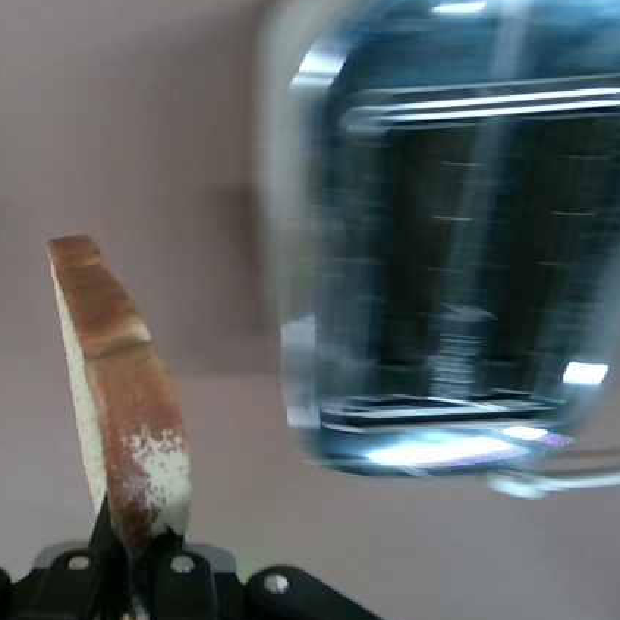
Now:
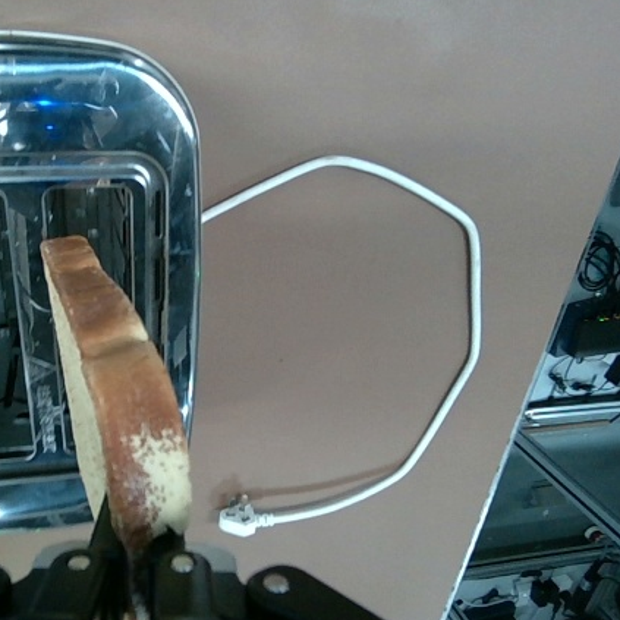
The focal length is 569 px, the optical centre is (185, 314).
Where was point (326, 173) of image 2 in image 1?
out of view
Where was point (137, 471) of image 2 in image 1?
moved
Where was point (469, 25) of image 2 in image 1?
out of view
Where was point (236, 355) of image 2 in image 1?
hidden
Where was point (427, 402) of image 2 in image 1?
out of view
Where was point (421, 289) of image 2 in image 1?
out of view
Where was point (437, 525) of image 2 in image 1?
out of view
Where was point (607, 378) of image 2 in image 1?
out of view
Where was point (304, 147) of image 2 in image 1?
out of view
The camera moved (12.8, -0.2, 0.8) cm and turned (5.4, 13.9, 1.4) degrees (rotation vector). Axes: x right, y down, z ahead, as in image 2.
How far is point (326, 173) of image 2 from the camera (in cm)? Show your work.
Match in image 1: out of view, so can't triangulate
Depth by eye ≈ 44.9 cm
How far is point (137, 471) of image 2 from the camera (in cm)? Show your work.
Match in image 1: it moved, so can't triangulate
Depth by eye ≈ 12.6 cm
